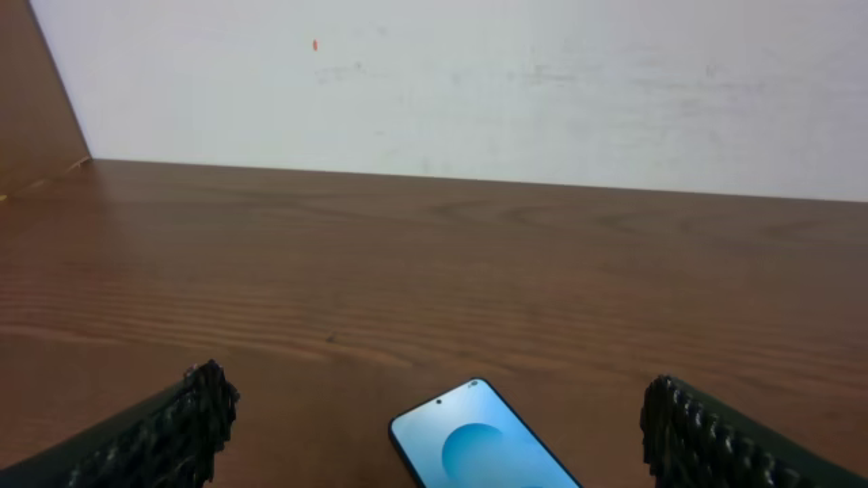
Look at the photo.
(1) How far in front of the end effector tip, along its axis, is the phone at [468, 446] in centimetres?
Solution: 10.9 cm
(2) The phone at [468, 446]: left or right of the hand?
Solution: right
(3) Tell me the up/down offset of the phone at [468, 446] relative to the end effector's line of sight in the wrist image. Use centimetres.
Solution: 14.9 cm down
